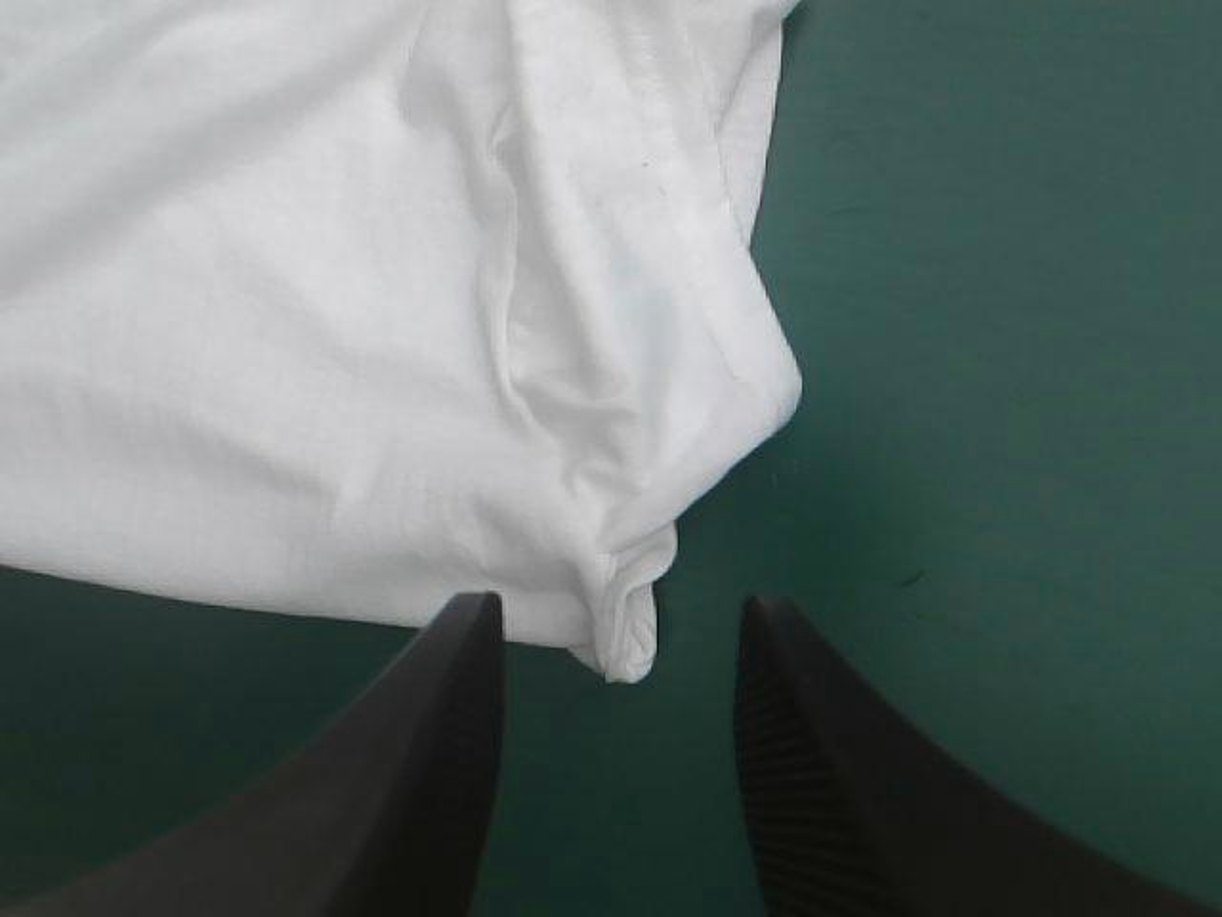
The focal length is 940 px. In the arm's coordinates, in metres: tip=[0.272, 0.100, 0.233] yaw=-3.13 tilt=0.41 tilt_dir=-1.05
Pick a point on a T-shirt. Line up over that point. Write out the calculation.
T-shirt: pixel (631, 574)
Going straight down, the gripper lands at: (719, 525)
Error right in the picture ~ -0.021 m
Error up in the picture ~ -0.011 m
Picture right, in the arm's axes = (cos(yaw), sin(yaw)) = (cos(-3.13), sin(-3.13)) = (-1.000, -0.012)
Picture up, in the arm's axes = (-sin(yaw), cos(yaw)) = (0.012, -1.000)
Move = error right * picture right + error up * picture up = -0.021 * (-1.000, -0.012) + (-0.011) * (0.012, -1.000) = (0.021, 0.011) m
New position = tip + move = (0.272, 0.100) + (0.021, 0.011) = (0.293, 0.111) m
Distance to move = sqrt(0.021**2 + 0.011**2) = 0.024 m
Already lined up (within 0.02 m)? 0.024 >= 0.02, so no
